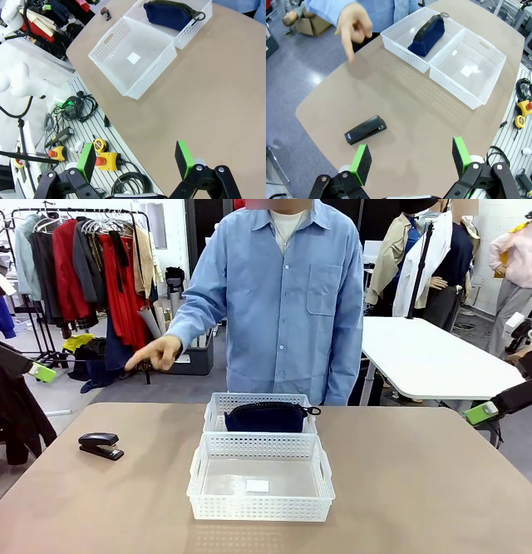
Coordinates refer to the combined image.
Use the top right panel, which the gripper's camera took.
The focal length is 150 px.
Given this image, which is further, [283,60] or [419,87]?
[283,60]

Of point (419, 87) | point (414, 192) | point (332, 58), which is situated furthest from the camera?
point (332, 58)

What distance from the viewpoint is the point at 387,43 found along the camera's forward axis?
520 mm

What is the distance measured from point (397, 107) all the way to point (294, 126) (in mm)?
1498

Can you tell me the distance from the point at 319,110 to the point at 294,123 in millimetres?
1326

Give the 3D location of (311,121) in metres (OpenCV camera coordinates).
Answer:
(-0.292, 0.065, 0.444)

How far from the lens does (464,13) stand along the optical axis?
0.721 m

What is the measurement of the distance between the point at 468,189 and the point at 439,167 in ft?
1.207

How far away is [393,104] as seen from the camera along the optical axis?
18.71 inches

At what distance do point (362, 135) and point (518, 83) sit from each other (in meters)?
0.857

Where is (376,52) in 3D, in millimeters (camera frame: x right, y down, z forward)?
(-88, -195, 564)

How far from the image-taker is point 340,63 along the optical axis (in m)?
1.697

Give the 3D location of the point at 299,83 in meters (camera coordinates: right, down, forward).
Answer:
(-1.238, -0.237, 1.595)

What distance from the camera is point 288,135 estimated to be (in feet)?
4.413

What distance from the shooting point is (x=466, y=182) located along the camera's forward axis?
0.237 feet

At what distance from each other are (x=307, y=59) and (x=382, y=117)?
186.4 cm

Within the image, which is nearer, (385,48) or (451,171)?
(451,171)

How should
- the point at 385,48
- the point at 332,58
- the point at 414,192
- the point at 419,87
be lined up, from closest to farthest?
the point at 414,192, the point at 419,87, the point at 385,48, the point at 332,58

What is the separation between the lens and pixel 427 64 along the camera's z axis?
18.34 inches

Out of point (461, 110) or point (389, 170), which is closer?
point (389, 170)

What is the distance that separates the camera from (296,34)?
200.2cm

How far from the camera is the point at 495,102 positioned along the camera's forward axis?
1.597 ft

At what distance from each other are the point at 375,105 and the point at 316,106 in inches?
8.25
